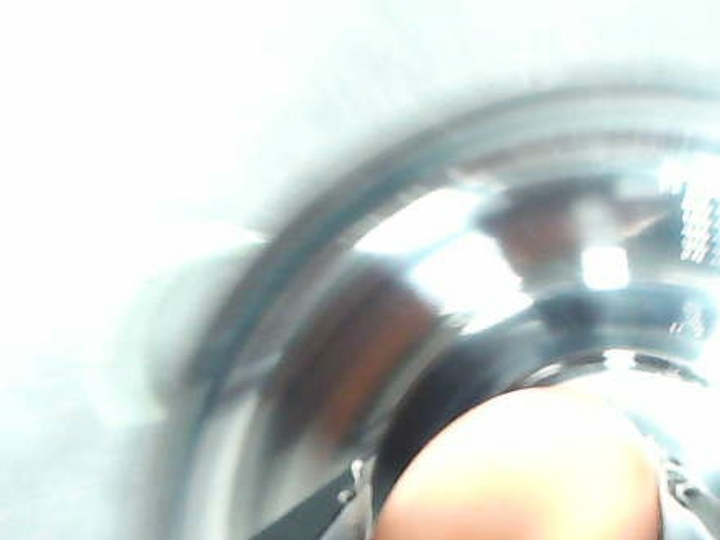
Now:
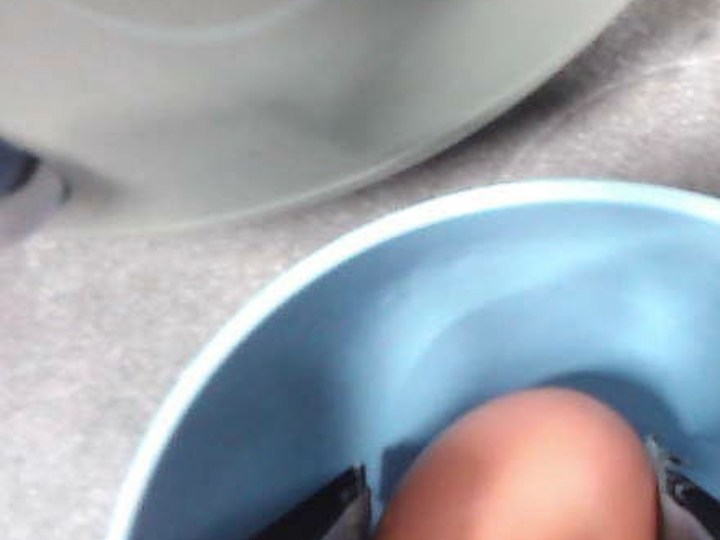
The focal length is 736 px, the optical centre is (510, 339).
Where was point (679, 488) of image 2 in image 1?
on the gripper
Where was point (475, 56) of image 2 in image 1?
out of view
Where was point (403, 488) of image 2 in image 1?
moved
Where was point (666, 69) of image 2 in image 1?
out of view
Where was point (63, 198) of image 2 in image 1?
out of view
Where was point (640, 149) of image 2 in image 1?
out of view
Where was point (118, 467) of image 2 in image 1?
out of view
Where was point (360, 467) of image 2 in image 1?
on the gripper
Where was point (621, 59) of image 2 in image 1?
out of view
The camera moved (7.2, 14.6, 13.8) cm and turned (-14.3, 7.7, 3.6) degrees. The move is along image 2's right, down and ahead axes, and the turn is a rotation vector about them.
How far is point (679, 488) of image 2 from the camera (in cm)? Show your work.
Same point in image 1: it moves with the camera, so can't triangulate
Depth by eye: about 11.9 cm
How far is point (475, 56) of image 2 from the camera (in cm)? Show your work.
Same point in image 1: out of view, so can't triangulate
Depth by eye: about 10.6 cm
